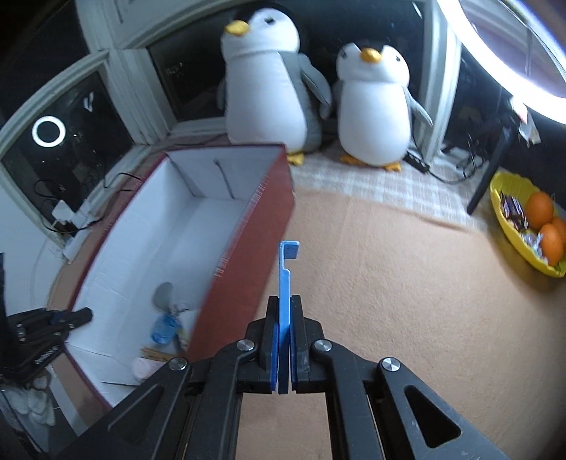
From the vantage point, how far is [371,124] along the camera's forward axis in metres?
0.260

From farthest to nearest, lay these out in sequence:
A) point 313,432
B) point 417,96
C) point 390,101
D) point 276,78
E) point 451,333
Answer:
1. point 417,96
2. point 276,78
3. point 390,101
4. point 451,333
5. point 313,432

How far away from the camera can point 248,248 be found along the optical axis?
181 millimetres

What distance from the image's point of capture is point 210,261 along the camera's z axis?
0.896 ft

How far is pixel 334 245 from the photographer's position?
26.1 centimetres

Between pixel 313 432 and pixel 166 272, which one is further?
pixel 166 272

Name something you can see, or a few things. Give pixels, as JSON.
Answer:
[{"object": "yellow bowl", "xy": [509, 219]}]

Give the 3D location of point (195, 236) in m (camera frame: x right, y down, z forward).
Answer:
(-0.129, -0.014, 0.299)

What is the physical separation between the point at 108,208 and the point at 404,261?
60.1cm

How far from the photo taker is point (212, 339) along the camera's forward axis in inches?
5.77

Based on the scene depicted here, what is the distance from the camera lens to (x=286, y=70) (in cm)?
24.2

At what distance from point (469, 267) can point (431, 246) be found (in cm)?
6.6

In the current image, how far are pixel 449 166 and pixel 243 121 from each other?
388 millimetres

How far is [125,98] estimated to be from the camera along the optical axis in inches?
15.00

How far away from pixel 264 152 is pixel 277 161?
0.040 metres

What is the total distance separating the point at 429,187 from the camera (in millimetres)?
293

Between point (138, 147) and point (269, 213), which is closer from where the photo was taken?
point (269, 213)

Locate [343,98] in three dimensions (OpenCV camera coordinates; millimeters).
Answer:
(88, -218, 261)
